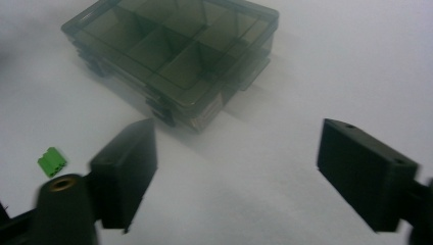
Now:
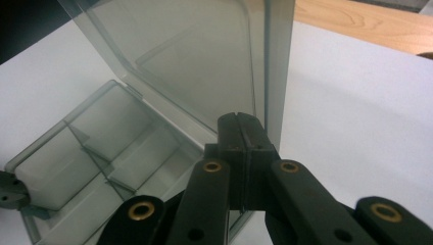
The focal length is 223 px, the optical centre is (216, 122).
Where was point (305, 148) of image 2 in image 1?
[302, 18]
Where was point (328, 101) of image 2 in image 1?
out of view
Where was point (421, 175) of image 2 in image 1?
[379, 23]
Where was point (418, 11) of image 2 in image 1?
out of view
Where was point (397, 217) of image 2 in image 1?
on the gripper
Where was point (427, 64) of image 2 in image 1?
out of view
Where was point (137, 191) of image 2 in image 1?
[176, 53]
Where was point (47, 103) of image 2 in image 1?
[73, 12]
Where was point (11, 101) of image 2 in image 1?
[34, 13]
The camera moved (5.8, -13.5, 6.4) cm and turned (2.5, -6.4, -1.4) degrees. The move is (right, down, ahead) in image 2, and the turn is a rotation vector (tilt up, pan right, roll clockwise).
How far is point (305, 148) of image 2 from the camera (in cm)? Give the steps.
Match in image 1: (302, 18)
Lens distortion: small
Corrected for the turn = (302, 18) rotated by (-2.5, 6.4, 1.4) degrees = (333, 27)
Disparity in y = 27 - 148 = -121 px
Pixels from centre = 27 - 122 = -95 px
Depth = (focal length · move down - pixels from centre · move ahead) / disparity = (223 · (-13.5) - (-95) · 6.4) / (-121) = (-3010.5 - (-608)) / (-121) = -2402.5 / (-121) = 19.9 cm
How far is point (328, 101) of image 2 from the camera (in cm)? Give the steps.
Match in image 1: out of view, so can't triangulate
Estimated depth ≈ 21.5 cm
